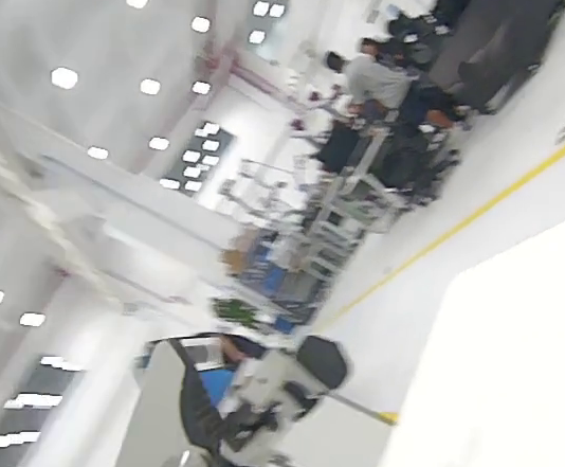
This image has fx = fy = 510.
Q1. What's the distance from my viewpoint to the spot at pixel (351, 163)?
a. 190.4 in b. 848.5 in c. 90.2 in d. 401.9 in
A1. a

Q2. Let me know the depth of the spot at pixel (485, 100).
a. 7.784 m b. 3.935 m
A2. b

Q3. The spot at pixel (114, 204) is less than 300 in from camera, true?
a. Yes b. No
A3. a

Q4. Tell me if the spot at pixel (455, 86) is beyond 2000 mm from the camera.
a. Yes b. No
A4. a

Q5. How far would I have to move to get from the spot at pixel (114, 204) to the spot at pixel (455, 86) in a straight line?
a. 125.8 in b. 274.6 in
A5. a

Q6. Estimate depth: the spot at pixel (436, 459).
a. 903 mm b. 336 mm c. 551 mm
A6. c

